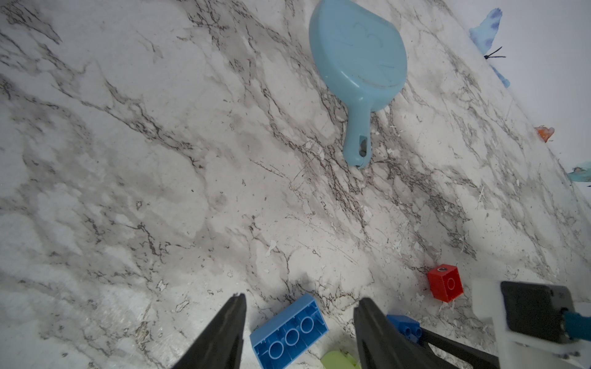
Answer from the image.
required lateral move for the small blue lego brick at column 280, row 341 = left
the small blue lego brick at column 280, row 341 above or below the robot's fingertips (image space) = below
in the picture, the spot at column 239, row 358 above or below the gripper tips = below
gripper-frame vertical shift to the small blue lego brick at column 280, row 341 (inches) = 4.2 down
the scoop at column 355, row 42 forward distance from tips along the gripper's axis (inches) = 9.1
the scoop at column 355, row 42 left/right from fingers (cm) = 6.9 to the right
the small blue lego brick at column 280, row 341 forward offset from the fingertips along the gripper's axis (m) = 0.044
